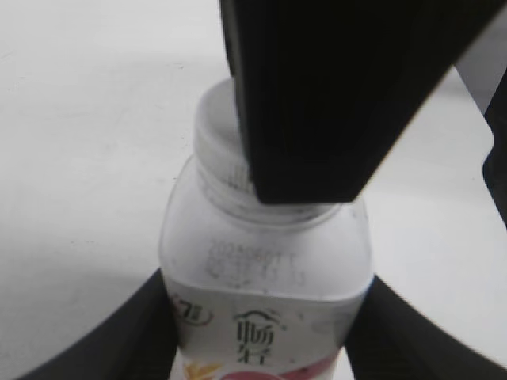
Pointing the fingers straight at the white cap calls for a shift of 1.0 cm left and 5.4 cm up.
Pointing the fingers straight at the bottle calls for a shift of 0.1 cm right and 2.3 cm up.
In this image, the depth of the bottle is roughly 8.6 cm.
